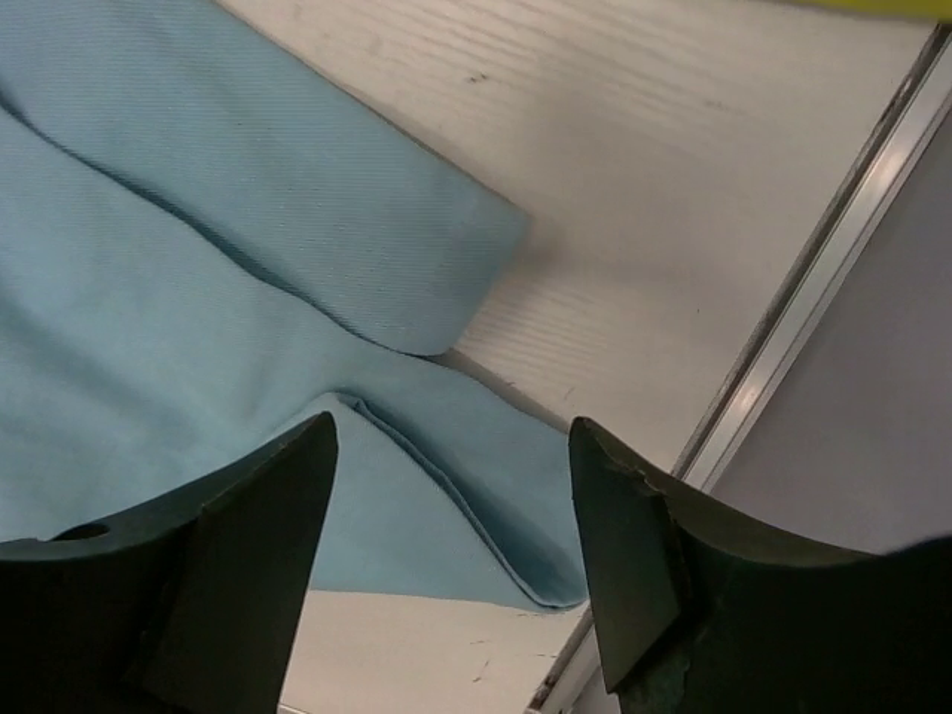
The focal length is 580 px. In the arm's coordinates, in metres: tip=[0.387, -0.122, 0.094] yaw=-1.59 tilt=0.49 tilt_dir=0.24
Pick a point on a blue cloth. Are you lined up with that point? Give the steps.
Blue cloth: at (232, 252)
Spot straight below the gripper: (489, 322)
Error right in the image ≈ -0.101 m
Error up in the image ≈ 0.023 m
Image right, in the arm's axes = (cos(yaw), sin(yaw)) = (cos(-1.59), sin(-1.59)) = (-0.019, -1.000)
Image up, in the arm's axes = (-sin(yaw), cos(yaw)) = (1.000, -0.019)
Move = error right × image right + error up × image up = -0.101 × (-0.019, -1.000) + 0.023 × (1.000, -0.019) = (0.025, 0.101) m
Target = tip + move = (0.387, -0.122) + (0.025, 0.101) = (0.412, -0.021) m
Distance to move = √(0.025² + 0.101²) = 0.104 m
Lined up (within 0.02 m)? 0.104 ≥ 0.02, so no
